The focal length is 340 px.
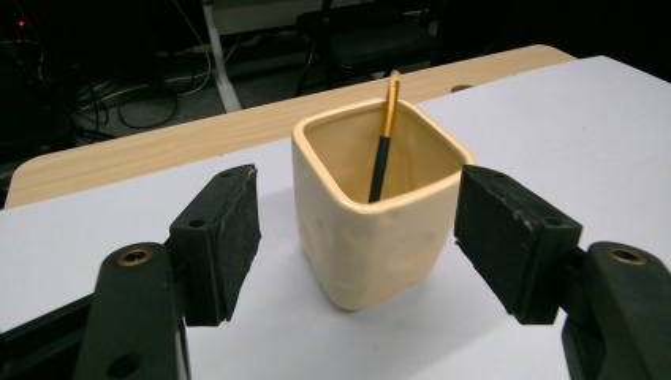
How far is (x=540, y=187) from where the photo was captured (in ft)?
1.070

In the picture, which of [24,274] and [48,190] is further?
[48,190]

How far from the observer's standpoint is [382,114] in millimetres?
225

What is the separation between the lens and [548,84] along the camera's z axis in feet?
1.498

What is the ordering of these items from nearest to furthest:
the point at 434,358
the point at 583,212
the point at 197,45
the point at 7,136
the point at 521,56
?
the point at 434,358
the point at 583,212
the point at 521,56
the point at 7,136
the point at 197,45

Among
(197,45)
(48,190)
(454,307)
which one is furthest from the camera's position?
(197,45)

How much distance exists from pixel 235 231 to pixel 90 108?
71.91 inches

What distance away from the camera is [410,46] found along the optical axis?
1063 mm

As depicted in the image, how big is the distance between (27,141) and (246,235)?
1.608 m

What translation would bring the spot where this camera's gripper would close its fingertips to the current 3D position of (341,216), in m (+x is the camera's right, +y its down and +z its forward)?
(-0.007, 0.010, 0.051)

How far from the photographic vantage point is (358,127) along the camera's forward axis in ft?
0.731

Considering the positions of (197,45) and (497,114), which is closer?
(497,114)

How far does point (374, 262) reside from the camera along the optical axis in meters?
0.185

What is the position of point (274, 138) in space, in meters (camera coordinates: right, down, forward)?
(-0.071, -0.060, 0.401)

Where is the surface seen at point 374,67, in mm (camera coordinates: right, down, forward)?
(117, -373, 1042)

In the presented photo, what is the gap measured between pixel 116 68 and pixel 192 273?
1928 millimetres

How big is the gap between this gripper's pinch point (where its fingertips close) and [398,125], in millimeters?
128

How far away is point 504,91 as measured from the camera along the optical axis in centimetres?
44.1

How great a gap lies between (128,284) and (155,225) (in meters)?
0.249

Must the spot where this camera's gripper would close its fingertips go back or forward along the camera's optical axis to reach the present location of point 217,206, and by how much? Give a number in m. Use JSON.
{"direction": "back", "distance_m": 0.031}

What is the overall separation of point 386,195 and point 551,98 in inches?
12.56

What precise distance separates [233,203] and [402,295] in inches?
7.53

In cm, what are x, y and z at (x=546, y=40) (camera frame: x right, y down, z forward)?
(74.5, -52.9, 120.1)

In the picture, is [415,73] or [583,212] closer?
[583,212]

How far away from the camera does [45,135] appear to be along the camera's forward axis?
1262 mm

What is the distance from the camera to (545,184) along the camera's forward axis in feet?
1.078

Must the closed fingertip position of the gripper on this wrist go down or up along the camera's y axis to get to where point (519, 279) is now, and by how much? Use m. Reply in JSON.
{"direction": "down", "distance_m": 0.018}
